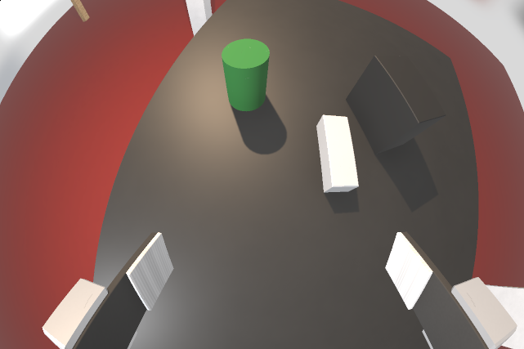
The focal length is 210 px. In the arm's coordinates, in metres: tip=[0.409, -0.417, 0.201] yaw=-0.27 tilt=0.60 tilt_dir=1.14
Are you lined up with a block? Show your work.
Block: at (337, 154)
Where the gripper would land, going straight down: (264, 241)
Offset right in the picture ≈ 0.075 m
Offset up in the picture ≈ 0.089 m
Picture right, in the arm's axes = (cos(yaw), sin(yaw)) = (cos(-0.27), sin(-0.27)) = (0.964, -0.267)
Picture up, in the arm's axes = (-sin(yaw), cos(yaw)) = (0.267, 0.964)
Move = offset right × picture right + offset up × picture up = 0.075 × (0.964, -0.267) + 0.089 × (0.267, 0.964) = (0.096, 0.066) m
Goal = tip + move = (0.409, -0.417) + (0.096, 0.066) = (0.505, -0.351) m
Distance to move = √(0.096² + 0.066²) = 0.116 m
Lined up (within 0.02 m)? 0.116 ≥ 0.02, so no
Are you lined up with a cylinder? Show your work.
Cylinder: at (246, 73)
Where the gripper would land, going straight down: (264, 241)
Offset right in the picture ≈ -0.022 m
Offset up in the picture ≈ 0.156 m
Picture right, in the arm's axes = (cos(yaw), sin(yaw)) = (cos(-0.27), sin(-0.27)) = (0.964, -0.267)
Picture up, in the arm's axes = (-sin(yaw), cos(yaw)) = (0.267, 0.964)
Move = offset right × picture right + offset up × picture up = -0.022 × (0.964, -0.267) + 0.156 × (0.267, 0.964) = (0.020, 0.156) m
Goal = tip + move = (0.409, -0.417) + (0.020, 0.156) = (0.429, -0.261) m
Distance to move = √(0.020² + 0.156²) = 0.157 m
Lined up (within 0.02 m)? 0.157 ≥ 0.02, so no
